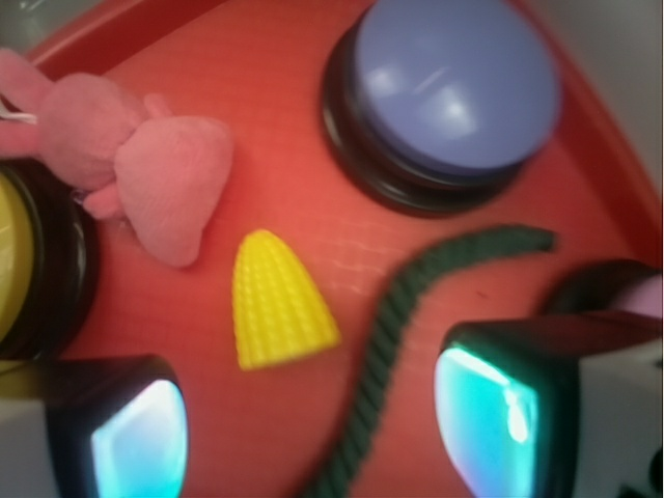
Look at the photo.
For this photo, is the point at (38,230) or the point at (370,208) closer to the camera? the point at (38,230)
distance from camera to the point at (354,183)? roughly 131 millimetres
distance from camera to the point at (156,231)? roughly 102 millimetres
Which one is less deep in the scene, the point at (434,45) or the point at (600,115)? the point at (434,45)
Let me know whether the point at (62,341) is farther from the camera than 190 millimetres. no
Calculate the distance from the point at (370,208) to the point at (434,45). roughly 57 millimetres
